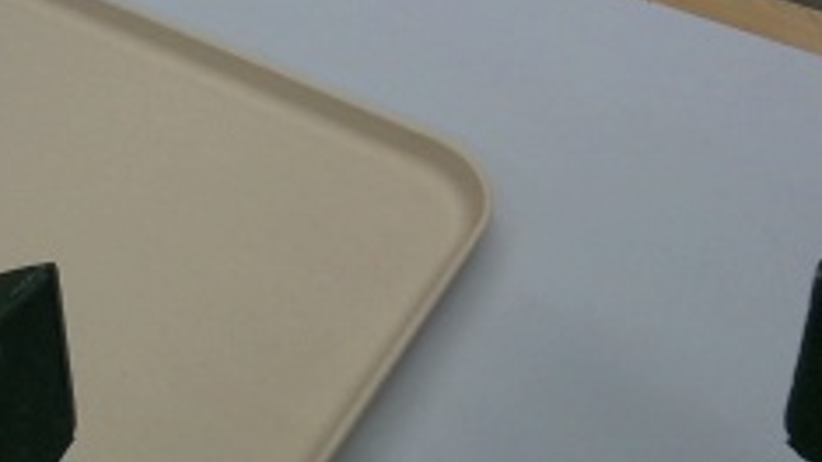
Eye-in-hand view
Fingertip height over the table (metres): 0.101
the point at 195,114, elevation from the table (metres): 0.000
